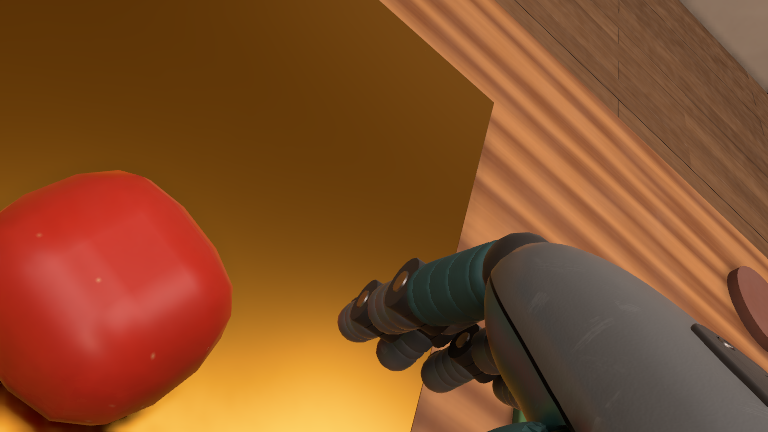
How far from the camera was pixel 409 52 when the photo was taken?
1.668 feet

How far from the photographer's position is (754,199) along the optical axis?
2563mm

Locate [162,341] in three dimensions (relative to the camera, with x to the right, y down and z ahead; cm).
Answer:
(-7.5, 4.3, 23.1)

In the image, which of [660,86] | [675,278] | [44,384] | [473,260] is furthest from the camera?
[660,86]

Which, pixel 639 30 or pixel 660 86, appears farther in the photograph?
pixel 639 30

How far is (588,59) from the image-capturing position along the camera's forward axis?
87.07 inches

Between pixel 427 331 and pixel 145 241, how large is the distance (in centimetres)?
11.1

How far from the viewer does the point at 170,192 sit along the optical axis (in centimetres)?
31.3

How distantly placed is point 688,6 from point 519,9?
1813 millimetres

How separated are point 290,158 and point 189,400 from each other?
150mm

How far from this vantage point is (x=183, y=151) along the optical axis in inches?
12.99

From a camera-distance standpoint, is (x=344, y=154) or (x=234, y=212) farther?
(x=344, y=154)

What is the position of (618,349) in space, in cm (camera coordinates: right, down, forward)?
(3.4, 1.9, 9.9)

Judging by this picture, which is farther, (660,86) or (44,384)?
(660,86)

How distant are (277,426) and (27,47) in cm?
20.1

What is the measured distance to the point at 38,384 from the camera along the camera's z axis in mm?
219

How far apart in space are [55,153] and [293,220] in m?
0.116

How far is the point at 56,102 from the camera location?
0.984 ft

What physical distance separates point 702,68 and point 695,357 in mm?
3322

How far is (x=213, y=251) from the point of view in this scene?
26.6 cm

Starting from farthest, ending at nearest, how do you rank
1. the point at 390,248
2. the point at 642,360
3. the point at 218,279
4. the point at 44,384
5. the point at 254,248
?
the point at 390,248
the point at 254,248
the point at 218,279
the point at 44,384
the point at 642,360

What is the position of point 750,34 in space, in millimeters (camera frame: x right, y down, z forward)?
(1850, -916, 3431)

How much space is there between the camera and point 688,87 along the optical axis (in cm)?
275.7
